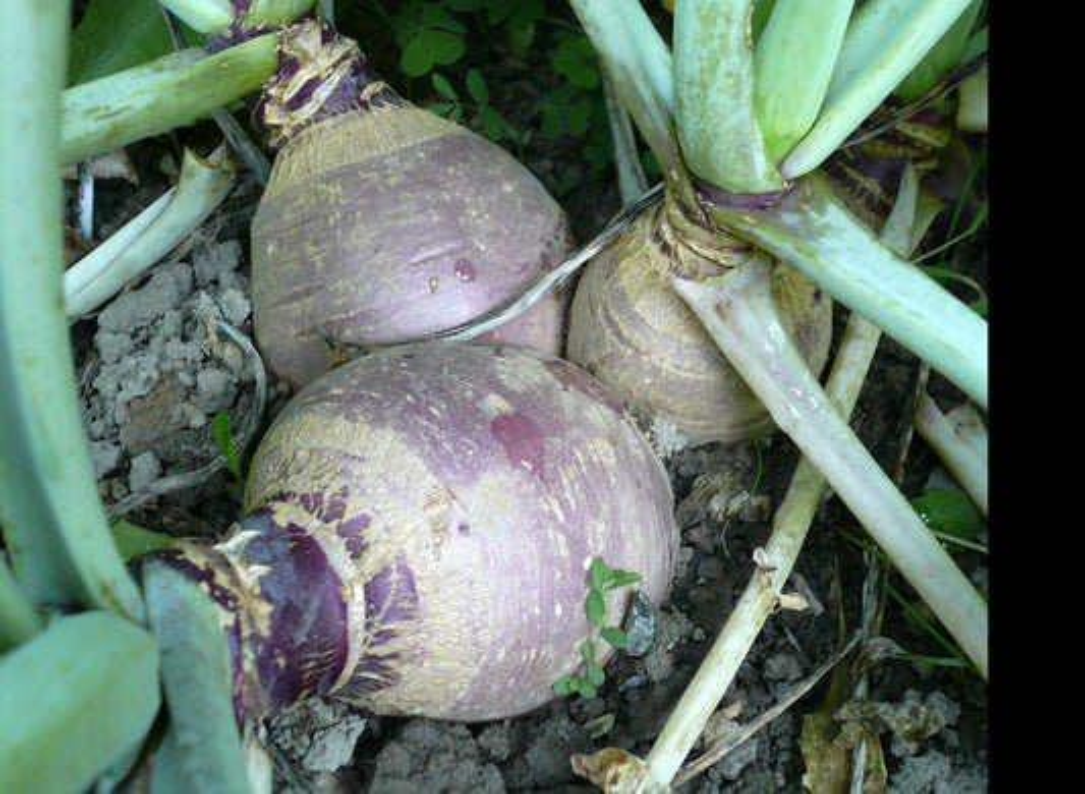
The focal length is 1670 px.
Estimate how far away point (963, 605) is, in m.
0.547
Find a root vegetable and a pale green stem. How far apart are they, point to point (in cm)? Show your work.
Root vegetable: pixel (434, 534), depth ≈ 54.9 cm
Pale green stem: pixel (780, 538), depth ≈ 60.2 cm
Offset across the image ≈ 12.2 cm
Depth offset = 60.2 − 54.9 = 5.3 cm
Distance = √(offset across the image² + depth offset²) = √(12.2² + 5.3²) = 13.3 cm
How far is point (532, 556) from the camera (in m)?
0.559
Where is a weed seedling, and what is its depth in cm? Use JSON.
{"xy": [599, 630], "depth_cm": 58.7}
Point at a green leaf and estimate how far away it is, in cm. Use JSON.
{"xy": [949, 514], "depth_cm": 62.7}
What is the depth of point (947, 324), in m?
0.522
